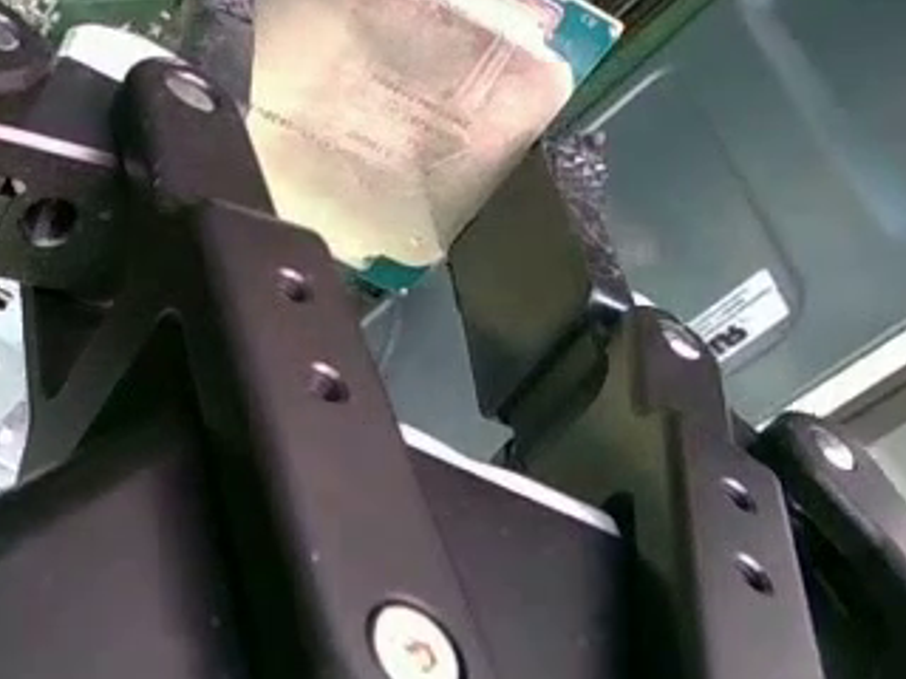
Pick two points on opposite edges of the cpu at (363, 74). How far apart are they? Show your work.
True size ≈ 4.1 cm
Edges: (252, 8), (515, 165)
Apparent size = √((515 - 252)² + (165 - 8)²) = 306 px
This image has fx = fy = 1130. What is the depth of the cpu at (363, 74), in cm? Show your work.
Distance from the camera = focal length × true size / apparent size = 1130 × 4.1 / 306 = 15.1 cm
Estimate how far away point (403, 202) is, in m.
0.154
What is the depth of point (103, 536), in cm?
6.7
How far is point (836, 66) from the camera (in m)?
0.270
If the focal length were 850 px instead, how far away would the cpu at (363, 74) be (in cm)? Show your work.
Distance from the camera = focal length × true size / apparent size = 850 × 4.1 / 306 = 11.4 cm
